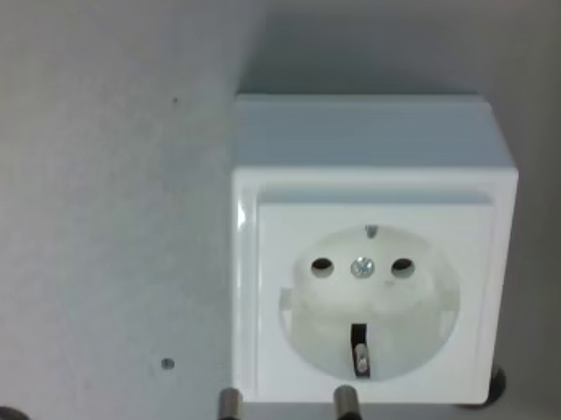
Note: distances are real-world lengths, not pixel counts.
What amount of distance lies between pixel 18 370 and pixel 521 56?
6.44 inches

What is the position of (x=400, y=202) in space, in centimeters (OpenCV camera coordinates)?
(2.5, -0.1, 20.8)

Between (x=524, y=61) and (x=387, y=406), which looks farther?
(x=387, y=406)

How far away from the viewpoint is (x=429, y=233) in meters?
0.211

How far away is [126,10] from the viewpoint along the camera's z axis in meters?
0.240

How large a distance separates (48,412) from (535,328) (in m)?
0.145

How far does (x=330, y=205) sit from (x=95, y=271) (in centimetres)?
8.9

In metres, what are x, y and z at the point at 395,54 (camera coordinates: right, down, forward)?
(0.028, -0.038, 0.246)

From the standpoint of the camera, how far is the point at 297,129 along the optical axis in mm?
228

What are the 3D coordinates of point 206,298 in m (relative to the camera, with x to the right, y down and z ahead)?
(-0.021, 0.025, 0.274)

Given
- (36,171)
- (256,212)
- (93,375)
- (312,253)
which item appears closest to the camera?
(256,212)

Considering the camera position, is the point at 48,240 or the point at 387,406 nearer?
the point at 48,240

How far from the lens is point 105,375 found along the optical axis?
28.4 centimetres

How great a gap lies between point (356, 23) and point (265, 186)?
56mm

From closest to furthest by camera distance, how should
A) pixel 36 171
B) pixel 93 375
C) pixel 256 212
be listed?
pixel 256 212
pixel 36 171
pixel 93 375

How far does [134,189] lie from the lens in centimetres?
26.0

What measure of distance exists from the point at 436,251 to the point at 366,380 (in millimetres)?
35

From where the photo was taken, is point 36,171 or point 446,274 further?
point 36,171

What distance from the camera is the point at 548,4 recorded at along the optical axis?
24.1 cm

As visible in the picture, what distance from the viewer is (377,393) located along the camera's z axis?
0.229 meters

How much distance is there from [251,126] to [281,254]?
0.114 feet

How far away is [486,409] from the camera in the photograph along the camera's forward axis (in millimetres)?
292

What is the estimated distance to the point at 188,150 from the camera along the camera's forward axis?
0.838 ft
